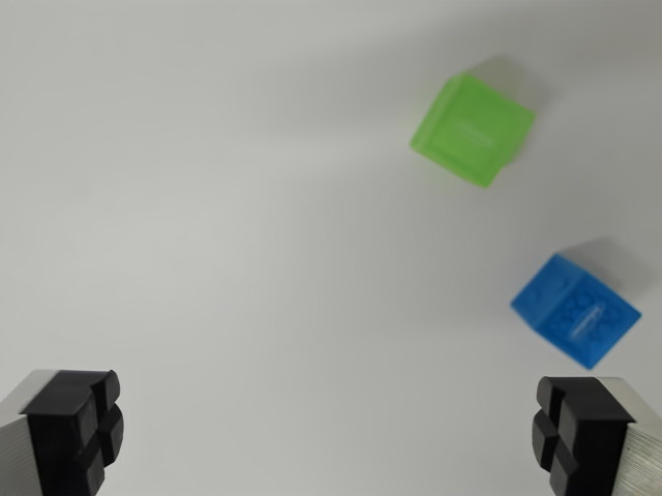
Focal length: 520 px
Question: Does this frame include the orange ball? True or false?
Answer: false

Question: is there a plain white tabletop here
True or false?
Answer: true

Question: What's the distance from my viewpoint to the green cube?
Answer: roughly 34.1 centimeters

